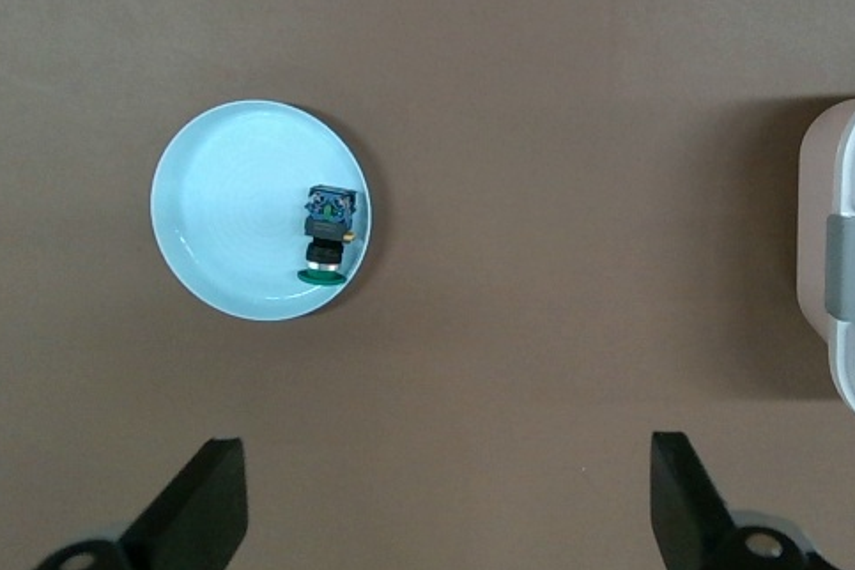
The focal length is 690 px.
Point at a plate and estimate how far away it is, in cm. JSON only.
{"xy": [236, 172], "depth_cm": 57.5}
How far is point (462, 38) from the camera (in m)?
0.55
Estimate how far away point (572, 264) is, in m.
0.57
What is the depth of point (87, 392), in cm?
61.3
